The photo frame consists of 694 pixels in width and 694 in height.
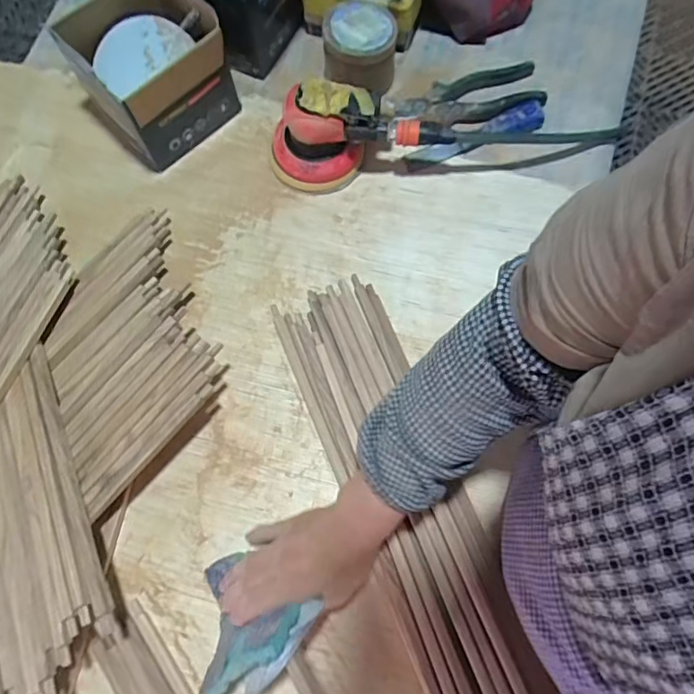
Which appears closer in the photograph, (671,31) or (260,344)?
(260,344)

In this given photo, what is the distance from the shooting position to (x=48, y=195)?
610 millimetres

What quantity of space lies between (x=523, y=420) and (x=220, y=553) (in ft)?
1.01

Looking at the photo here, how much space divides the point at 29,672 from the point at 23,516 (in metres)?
0.12

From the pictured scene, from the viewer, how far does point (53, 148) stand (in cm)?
62.7

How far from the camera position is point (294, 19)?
2.158 ft

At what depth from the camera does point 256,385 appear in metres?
0.55

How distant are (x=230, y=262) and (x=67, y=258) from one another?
0.18 m

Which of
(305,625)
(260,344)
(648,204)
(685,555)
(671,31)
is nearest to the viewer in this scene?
(685,555)

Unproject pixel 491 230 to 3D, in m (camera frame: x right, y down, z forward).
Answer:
(0.156, -0.125, 0.575)

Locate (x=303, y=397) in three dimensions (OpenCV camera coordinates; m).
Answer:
(-0.044, 0.052, 0.540)

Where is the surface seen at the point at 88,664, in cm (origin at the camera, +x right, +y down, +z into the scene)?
(-23.4, 28.7, 47.8)

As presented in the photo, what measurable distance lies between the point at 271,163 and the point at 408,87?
201 mm

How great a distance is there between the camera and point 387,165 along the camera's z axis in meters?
0.61

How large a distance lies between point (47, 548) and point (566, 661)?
422 millimetres

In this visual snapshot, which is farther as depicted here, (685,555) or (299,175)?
(299,175)

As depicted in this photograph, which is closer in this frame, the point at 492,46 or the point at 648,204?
the point at 648,204

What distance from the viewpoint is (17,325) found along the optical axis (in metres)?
0.53

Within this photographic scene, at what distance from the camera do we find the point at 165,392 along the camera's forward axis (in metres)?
0.50

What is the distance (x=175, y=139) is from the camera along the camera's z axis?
1.958 feet

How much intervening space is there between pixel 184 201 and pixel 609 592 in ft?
1.82

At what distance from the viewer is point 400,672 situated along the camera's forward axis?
1.509 feet

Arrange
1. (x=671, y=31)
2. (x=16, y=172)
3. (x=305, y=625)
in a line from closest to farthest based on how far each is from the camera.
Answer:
(x=305, y=625) < (x=16, y=172) < (x=671, y=31)
